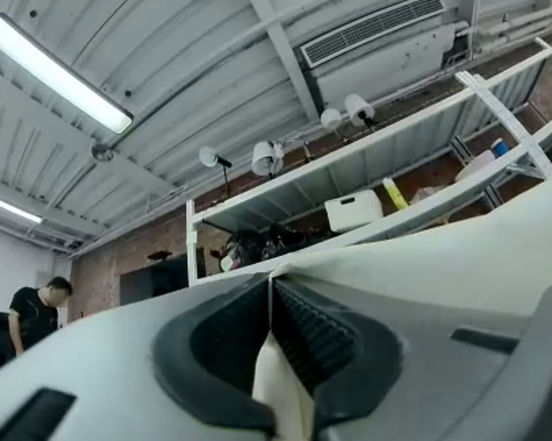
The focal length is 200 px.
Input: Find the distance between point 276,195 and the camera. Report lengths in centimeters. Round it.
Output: Point 276,195 sits about 127 cm away.
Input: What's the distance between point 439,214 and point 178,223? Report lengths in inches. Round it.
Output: About 99 in.
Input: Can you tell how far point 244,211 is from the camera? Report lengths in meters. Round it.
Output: Roughly 1.36 m from the viewpoint.
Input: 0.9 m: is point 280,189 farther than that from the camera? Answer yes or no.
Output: Yes.
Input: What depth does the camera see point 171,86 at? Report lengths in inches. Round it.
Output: Its depth is about 44 in.
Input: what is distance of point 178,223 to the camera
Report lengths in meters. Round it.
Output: Looks like 2.31 m.
